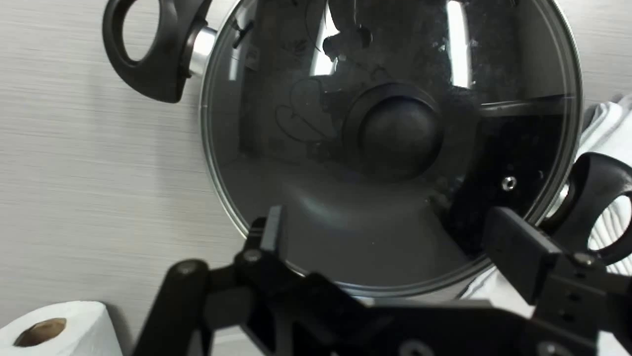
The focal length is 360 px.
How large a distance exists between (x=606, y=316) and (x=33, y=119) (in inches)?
17.65

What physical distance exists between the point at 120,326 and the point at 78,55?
284mm

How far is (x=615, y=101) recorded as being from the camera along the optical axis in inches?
12.86

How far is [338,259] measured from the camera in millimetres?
296

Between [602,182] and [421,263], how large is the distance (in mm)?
133

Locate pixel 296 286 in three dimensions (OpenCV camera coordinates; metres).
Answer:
(-0.005, 0.028, 0.095)

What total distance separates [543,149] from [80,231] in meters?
0.424

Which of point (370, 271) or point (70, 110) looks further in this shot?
point (70, 110)

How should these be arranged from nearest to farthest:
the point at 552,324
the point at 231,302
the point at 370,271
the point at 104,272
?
the point at 552,324 < the point at 231,302 < the point at 370,271 < the point at 104,272

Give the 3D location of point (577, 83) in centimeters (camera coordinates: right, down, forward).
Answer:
(15.9, -5.8, 22.0)

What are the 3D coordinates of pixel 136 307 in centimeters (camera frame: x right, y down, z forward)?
(-19.5, 13.9, 39.3)

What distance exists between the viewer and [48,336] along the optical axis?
36.2 cm

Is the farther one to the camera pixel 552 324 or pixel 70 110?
pixel 70 110

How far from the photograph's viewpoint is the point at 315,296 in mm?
91

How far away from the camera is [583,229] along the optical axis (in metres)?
0.247

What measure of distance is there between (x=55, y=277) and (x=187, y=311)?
0.394m

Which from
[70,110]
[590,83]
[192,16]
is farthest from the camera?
[70,110]

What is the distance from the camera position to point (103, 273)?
385mm

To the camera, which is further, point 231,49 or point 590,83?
point 590,83

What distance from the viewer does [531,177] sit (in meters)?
0.248

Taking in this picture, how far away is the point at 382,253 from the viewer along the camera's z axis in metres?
0.309

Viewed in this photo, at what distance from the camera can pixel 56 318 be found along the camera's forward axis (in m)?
0.373

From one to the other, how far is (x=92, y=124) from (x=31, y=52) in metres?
0.083
